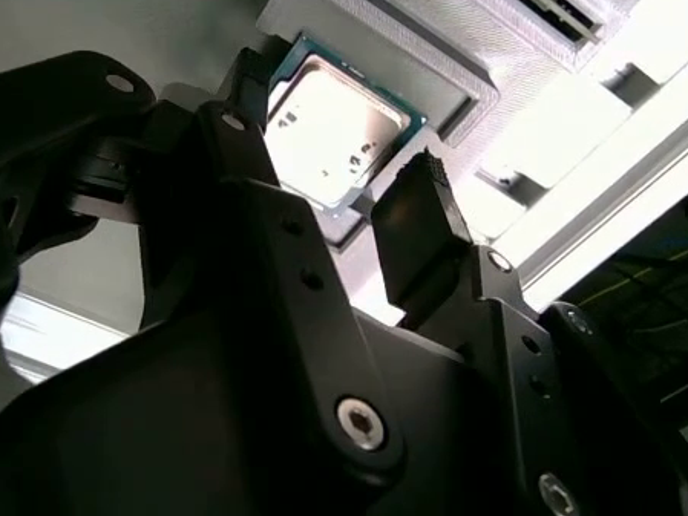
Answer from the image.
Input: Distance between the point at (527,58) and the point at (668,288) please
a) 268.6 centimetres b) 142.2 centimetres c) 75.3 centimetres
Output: b
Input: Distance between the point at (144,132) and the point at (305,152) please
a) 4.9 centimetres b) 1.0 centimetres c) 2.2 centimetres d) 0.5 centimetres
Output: a
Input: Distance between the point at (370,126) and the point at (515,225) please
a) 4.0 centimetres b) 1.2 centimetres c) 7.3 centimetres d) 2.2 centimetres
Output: c
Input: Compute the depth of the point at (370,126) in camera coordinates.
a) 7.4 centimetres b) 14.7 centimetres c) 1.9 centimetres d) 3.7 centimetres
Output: b
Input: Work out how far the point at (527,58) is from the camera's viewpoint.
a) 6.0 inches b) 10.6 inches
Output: a
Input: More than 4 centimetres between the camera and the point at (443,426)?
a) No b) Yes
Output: b
